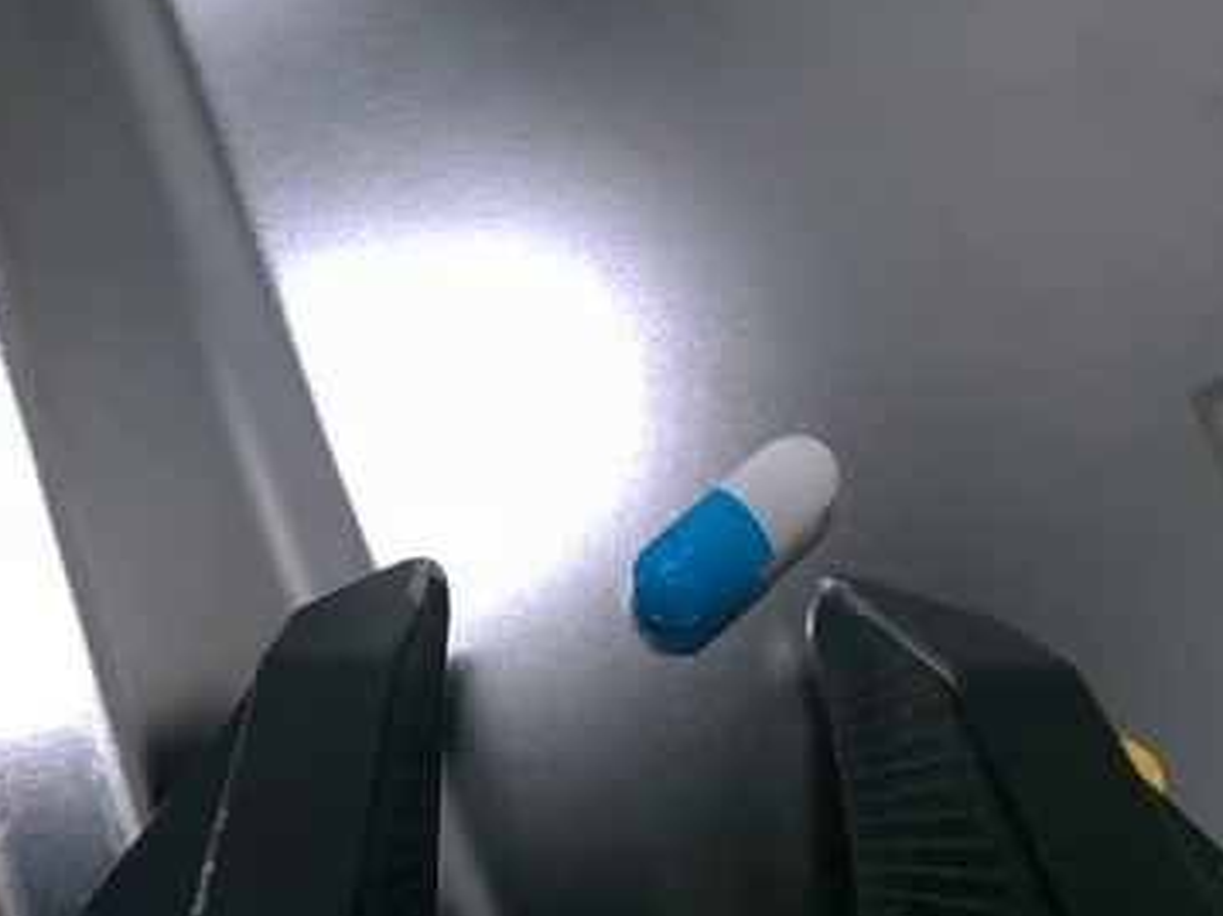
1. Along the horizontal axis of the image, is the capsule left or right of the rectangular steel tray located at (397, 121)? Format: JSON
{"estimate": "right"}
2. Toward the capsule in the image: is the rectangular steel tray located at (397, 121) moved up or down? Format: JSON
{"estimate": "down"}
